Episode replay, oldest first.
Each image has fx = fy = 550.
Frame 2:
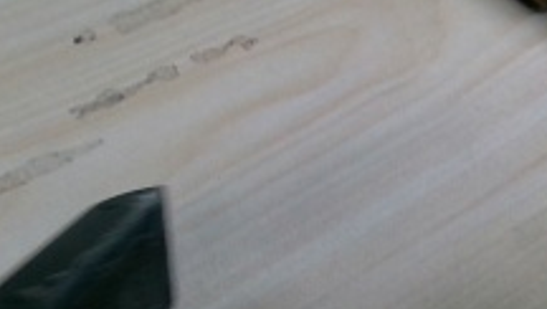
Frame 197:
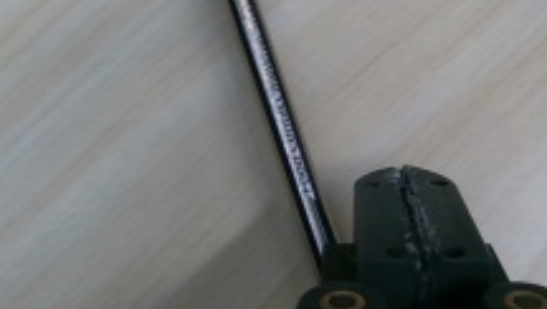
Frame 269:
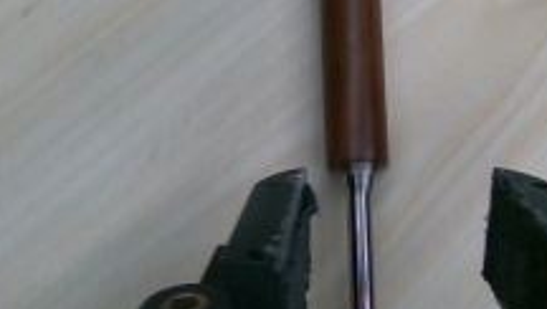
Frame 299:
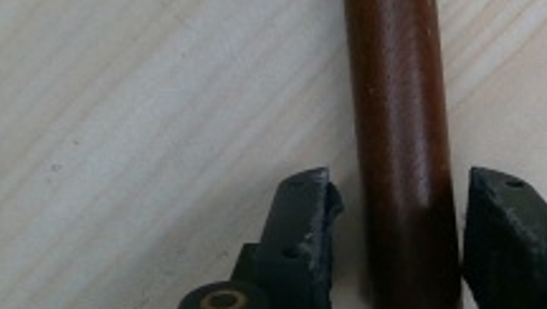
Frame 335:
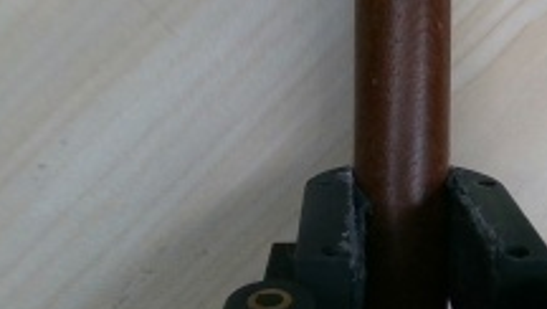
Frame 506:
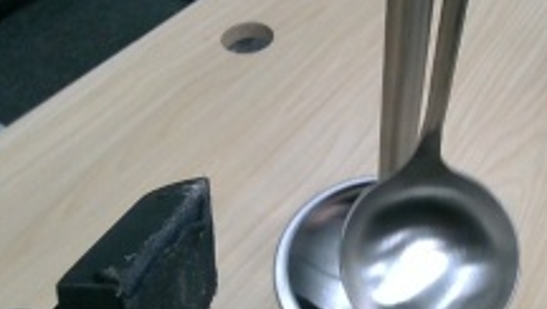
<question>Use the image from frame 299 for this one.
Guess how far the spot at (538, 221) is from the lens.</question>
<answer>About 0.073 m from the camera.</answer>
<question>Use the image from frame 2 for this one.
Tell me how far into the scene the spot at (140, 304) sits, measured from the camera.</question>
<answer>Depth: 0.081 m.</answer>
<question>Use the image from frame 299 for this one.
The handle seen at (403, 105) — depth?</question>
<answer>It's about 0.088 m away.</answer>
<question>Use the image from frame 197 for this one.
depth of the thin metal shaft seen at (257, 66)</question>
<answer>0.123 m from the camera.</answer>
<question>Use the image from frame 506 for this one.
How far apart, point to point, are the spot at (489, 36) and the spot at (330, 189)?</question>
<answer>I'd say 0.240 m.</answer>
